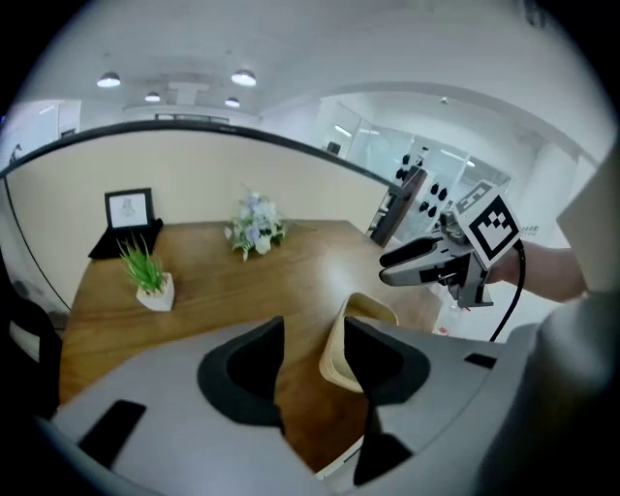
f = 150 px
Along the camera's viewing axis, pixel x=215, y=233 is 37 centimeters out.
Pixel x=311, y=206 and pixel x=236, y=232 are 33 centimeters apart.
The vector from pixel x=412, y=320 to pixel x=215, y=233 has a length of 59 centimeters.
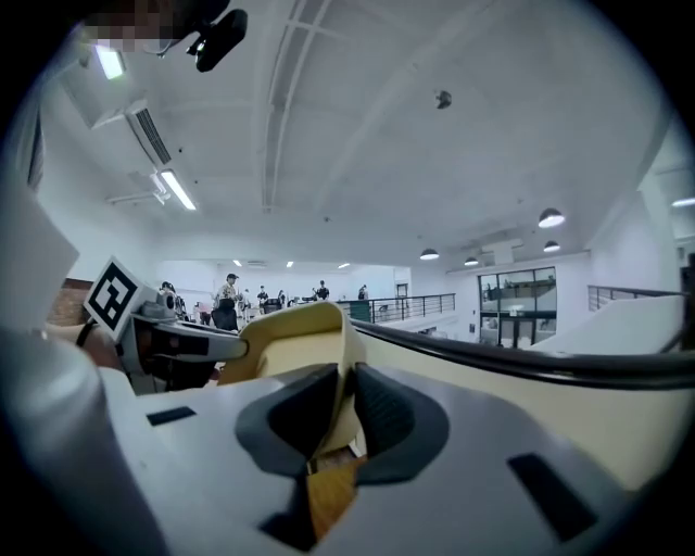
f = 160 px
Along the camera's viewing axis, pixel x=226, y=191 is 263 centimeters out.
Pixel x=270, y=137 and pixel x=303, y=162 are 76 centimeters apart.
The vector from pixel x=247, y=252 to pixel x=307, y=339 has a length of 417 centimeters.
